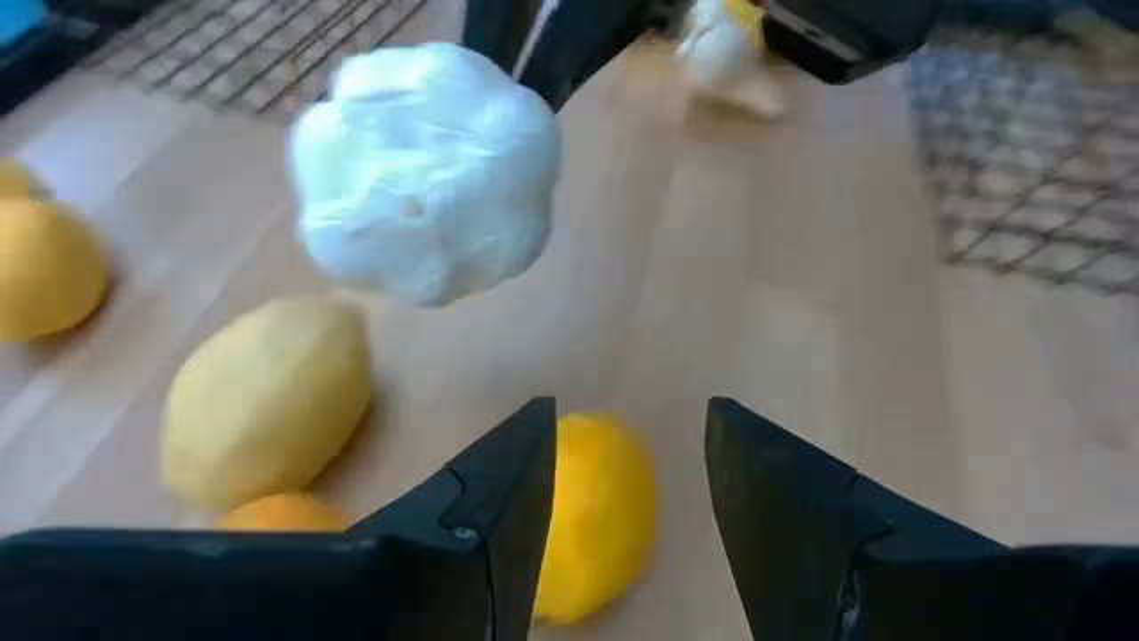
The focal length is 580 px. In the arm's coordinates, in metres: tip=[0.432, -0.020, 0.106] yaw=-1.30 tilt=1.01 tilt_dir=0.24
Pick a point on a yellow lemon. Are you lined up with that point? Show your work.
Yellow lemon: pixel (588, 510)
Where the gripper would land if it went straight down: (600, 546)
Gap right in the image ≈ -0.004 m
Gap up in the image ≈ 0.008 m
Image right, in the arm's axes = (cos(yaw), sin(yaw)) = (cos(-1.30), sin(-1.30)) = (0.267, -0.964)
Image up, in the arm's axes = (-sin(yaw), cos(yaw)) = (0.964, 0.267)
Move = gap right × image right + gap up × image up = -0.004 × (0.267, -0.964) + 0.008 × (0.964, 0.267) = (0.007, 0.006) m
New position = tip + move = (0.432, -0.020) + (0.007, 0.006) = (0.439, -0.014) m
Length of the move = √(0.007² + 0.006²) = 0.009 m
Lined up (within 0.02 m)? 0.009 < 0.02, so yes
